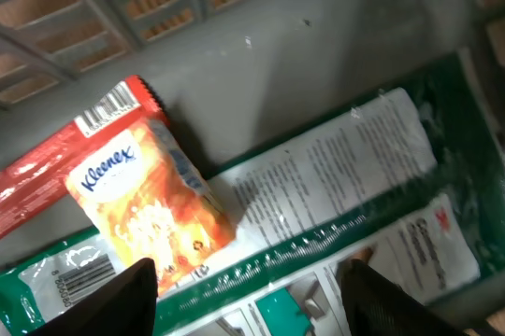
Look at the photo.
If you tore the picture into two strips with a vertical tear separating the green-and-white packet at (356, 195) from the red packet at (30, 177), which strip would the green-and-white packet at (356, 195) be on, the left or right strip?
Answer:
Right.
If you tore the picture into two strips with a vertical tear separating the red packet at (30, 177) from the green-and-white packet at (356, 195), which strip would the red packet at (30, 177) be on, the left or right strip?
Answer:
Left.
